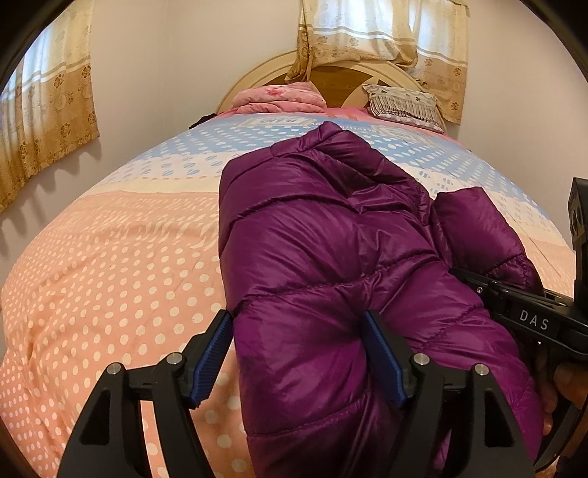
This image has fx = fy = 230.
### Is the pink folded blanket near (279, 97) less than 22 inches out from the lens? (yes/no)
No.

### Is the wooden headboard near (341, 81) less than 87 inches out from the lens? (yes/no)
Yes.

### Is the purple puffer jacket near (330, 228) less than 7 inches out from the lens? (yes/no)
Yes.

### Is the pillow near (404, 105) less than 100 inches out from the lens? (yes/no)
Yes.

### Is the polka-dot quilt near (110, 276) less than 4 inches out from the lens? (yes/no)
No.

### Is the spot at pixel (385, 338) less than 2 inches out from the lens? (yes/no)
No.

